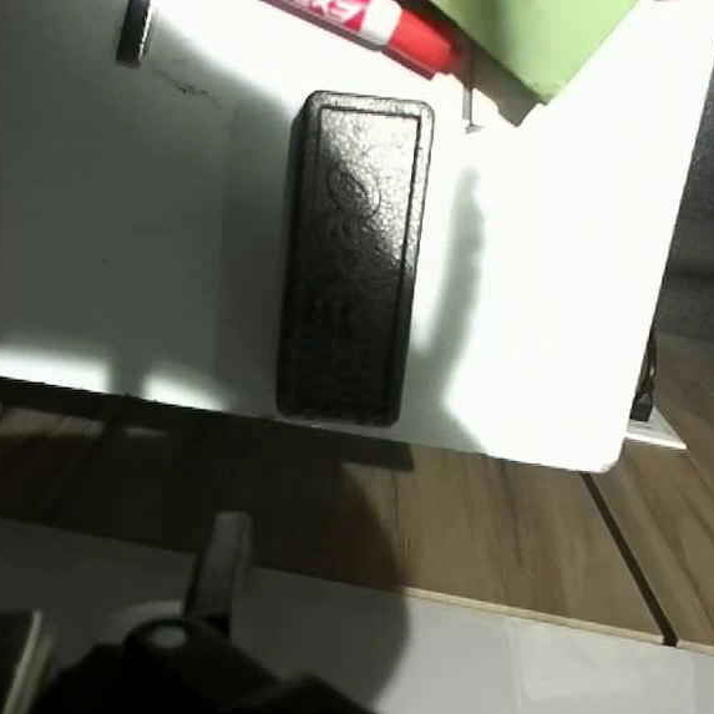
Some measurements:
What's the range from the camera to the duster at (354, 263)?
The camera is 38.0 centimetres from the duster at (354, 263).
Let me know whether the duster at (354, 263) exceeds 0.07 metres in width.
no
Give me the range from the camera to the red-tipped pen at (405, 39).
I'd estimate 35.0 centimetres.
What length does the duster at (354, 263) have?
around 13.2 centimetres
